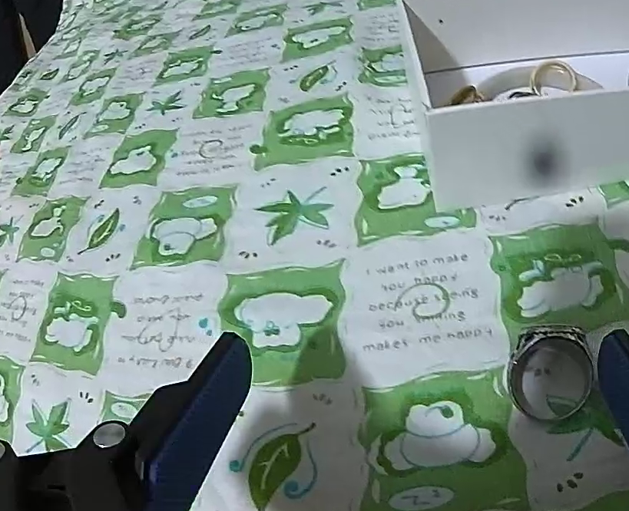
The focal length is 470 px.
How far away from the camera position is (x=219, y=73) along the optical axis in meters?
0.274

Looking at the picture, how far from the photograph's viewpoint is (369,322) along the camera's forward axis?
0.148m

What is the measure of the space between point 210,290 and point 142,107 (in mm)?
164

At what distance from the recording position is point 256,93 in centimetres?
24.7

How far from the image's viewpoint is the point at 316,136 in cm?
20.8

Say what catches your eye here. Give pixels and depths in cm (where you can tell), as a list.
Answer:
- green-checked cloth [301,163]: 20.1 cm
- silver ring [552,371]

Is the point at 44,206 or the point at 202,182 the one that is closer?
the point at 202,182

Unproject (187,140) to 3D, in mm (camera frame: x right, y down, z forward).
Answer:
(-68, -57, 235)

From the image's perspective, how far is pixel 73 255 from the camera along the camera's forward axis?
0.207 meters

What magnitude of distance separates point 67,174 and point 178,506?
23.3 cm

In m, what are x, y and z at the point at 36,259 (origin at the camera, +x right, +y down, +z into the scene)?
(-0.146, 0.006, 0.214)

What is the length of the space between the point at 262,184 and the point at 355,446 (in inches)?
4.53

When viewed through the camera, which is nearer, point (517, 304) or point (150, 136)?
point (517, 304)

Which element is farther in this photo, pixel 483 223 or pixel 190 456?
pixel 483 223

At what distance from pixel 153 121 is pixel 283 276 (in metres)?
0.151

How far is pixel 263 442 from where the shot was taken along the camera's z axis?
134 mm

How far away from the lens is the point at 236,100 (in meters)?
0.248

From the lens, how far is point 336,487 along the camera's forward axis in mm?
120
